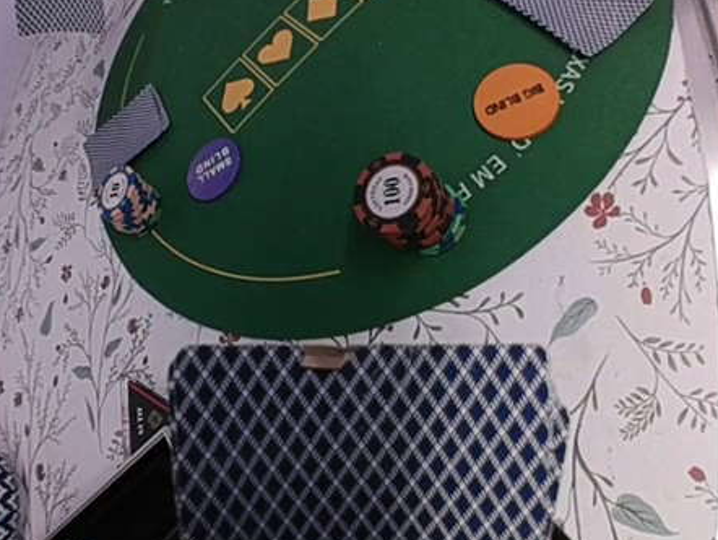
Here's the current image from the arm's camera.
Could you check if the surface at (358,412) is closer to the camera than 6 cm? no
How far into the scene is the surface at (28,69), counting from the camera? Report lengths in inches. 23.3 in
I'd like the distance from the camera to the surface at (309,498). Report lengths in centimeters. 7.2 cm
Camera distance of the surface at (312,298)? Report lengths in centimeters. 31.4 cm
